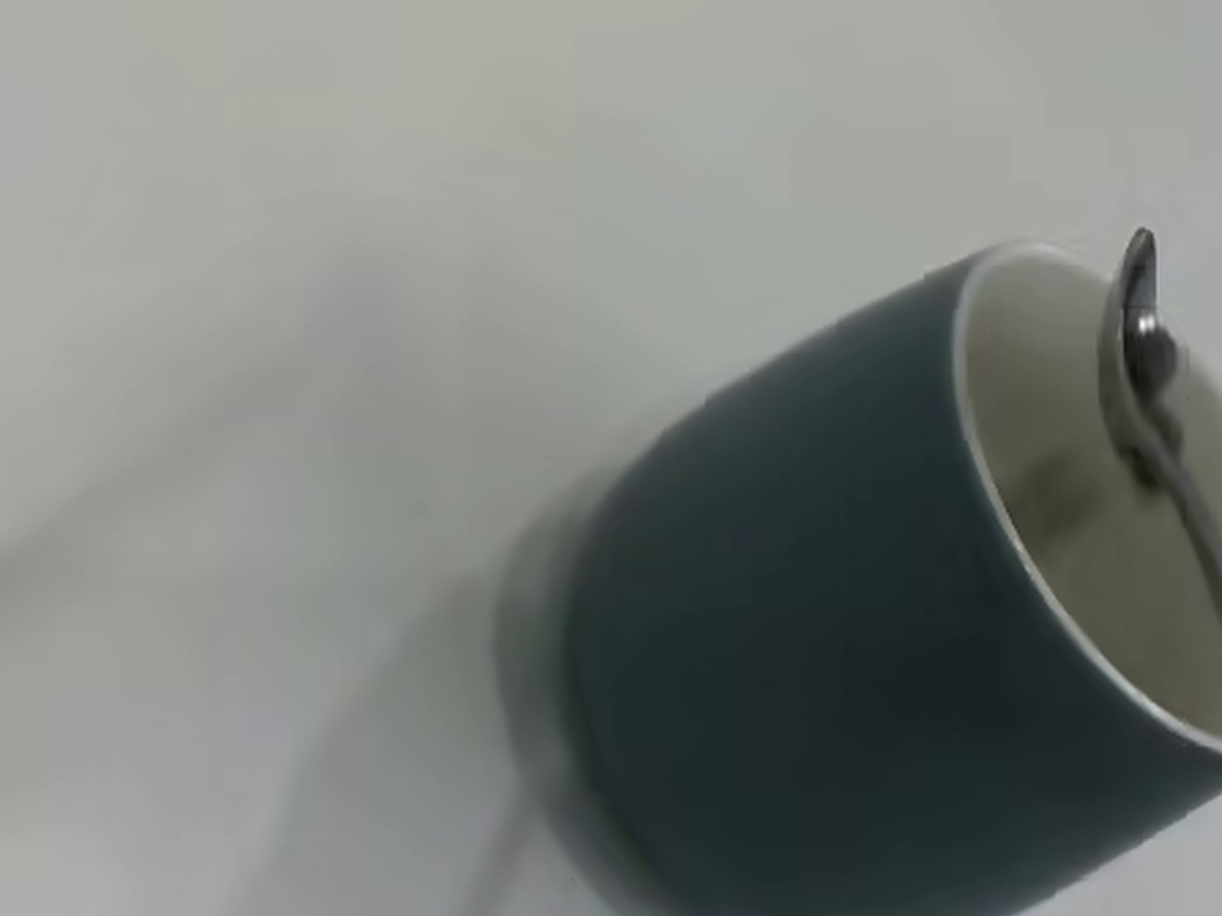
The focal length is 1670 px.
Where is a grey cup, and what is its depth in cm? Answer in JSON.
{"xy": [835, 682], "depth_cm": 21.8}
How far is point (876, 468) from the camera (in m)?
0.21
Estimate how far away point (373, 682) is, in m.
0.24
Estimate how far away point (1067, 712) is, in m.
0.21
